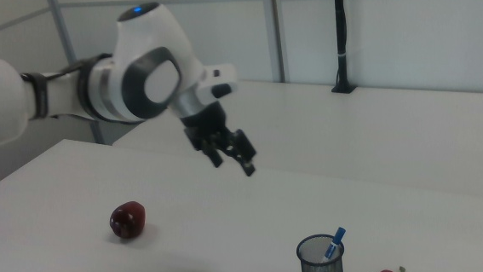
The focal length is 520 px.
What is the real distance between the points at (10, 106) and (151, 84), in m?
0.213
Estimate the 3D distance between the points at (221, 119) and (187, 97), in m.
0.083
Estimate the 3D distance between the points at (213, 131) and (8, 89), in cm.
37.5
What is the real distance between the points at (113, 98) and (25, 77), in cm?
11.9
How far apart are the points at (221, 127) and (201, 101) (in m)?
0.072
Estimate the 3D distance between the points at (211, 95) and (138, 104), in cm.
14.6
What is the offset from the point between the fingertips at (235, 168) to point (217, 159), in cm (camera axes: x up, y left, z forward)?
1.8, 3.7, 2.0
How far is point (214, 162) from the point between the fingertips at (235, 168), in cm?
4.7
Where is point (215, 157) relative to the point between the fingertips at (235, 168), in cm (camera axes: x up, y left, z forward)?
2.3, 4.0, 1.5
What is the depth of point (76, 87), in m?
0.780
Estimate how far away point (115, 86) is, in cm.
73.3
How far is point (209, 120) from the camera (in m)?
0.884
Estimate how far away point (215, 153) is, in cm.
101.5
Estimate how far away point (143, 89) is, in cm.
73.6
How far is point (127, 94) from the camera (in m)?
0.732
